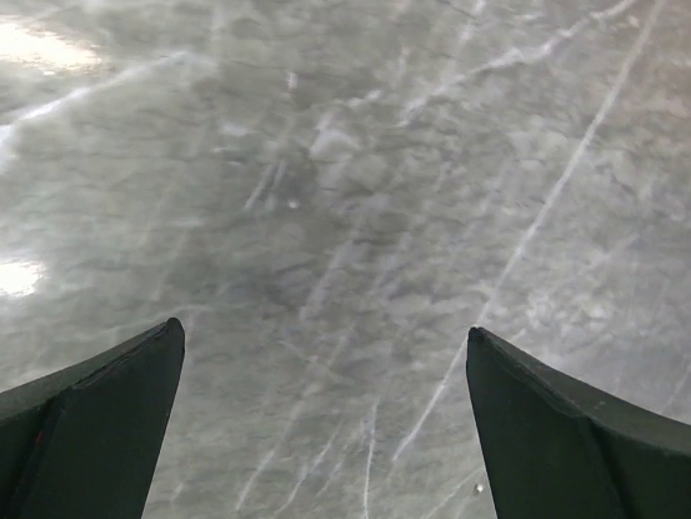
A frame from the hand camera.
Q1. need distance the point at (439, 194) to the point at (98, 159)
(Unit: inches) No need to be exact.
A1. roughly 7 inches

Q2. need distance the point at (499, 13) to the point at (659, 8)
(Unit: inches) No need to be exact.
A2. roughly 5 inches

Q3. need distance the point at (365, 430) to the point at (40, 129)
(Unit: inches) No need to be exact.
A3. roughly 9 inches

